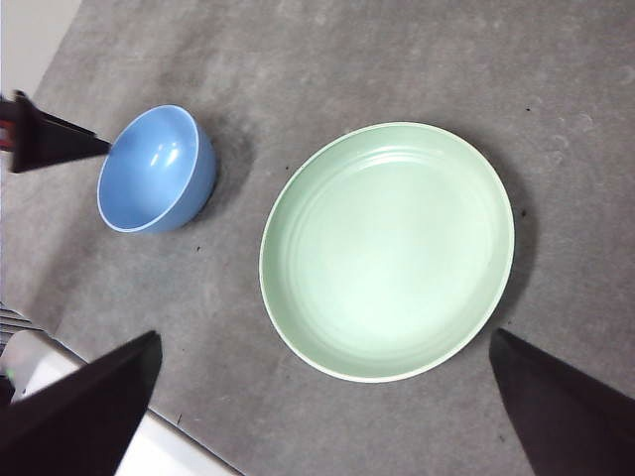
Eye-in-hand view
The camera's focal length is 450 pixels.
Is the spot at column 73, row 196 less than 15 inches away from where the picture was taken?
no

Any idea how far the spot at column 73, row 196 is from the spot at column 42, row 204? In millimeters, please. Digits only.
66

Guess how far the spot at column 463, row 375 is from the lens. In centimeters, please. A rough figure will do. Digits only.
30

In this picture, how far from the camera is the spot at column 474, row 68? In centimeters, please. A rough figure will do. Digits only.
37

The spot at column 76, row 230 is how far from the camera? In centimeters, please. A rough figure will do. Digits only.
55

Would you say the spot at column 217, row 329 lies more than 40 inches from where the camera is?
no

